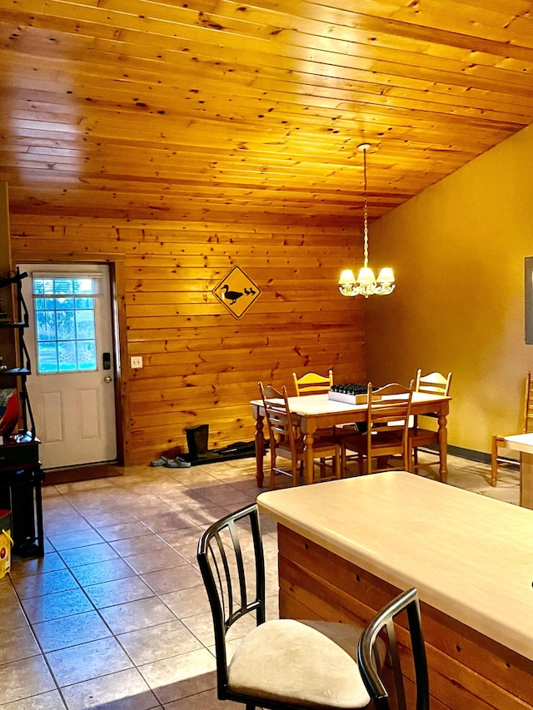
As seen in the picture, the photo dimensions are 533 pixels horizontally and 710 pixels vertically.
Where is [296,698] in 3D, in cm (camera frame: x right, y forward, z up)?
(7, 139, -76)

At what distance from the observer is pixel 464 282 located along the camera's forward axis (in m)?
6.07

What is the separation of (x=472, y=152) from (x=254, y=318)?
2.68 meters

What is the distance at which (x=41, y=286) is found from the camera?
5.91 m

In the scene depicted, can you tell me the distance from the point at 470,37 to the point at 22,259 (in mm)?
3995

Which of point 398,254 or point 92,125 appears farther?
point 398,254

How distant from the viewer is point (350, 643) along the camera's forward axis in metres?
1.59

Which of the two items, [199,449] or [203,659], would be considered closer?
[203,659]

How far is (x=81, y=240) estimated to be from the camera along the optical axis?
5887 mm

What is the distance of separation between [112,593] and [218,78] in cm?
302

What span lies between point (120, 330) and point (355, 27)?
11.7 ft

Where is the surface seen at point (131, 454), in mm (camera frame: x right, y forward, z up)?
(-1326, 6211, -979)

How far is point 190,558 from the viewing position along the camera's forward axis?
3.82m

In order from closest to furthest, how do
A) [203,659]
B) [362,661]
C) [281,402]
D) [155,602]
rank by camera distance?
[362,661]
[203,659]
[155,602]
[281,402]

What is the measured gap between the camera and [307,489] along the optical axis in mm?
2133

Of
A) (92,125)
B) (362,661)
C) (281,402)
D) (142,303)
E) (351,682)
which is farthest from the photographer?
(142,303)

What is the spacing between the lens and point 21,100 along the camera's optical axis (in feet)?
12.4

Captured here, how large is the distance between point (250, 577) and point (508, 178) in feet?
13.4

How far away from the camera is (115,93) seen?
384cm

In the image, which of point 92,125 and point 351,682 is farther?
point 92,125

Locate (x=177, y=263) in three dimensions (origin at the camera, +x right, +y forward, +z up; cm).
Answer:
(-89, 636, 92)

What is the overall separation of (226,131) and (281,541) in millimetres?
3360

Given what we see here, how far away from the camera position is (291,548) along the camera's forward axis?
6.57 ft
